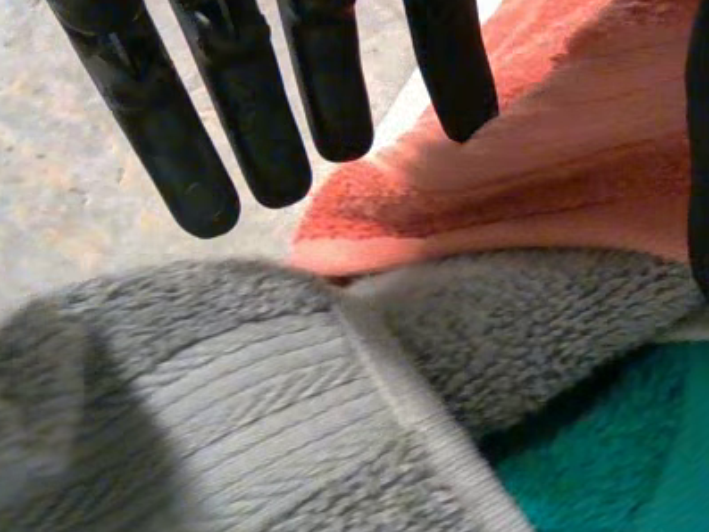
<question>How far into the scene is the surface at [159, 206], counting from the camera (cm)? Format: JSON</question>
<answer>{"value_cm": 56.7}</answer>
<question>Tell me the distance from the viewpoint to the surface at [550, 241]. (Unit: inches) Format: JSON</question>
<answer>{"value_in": 5.5}</answer>
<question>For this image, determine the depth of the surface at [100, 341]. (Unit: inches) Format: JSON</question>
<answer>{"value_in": 5.4}</answer>
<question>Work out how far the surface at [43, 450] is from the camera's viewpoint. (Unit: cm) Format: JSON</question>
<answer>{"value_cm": 11.4}</answer>
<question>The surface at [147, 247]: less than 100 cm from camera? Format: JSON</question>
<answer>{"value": true}</answer>
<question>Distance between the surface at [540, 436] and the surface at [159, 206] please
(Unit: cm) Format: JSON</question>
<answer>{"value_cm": 48.4}</answer>
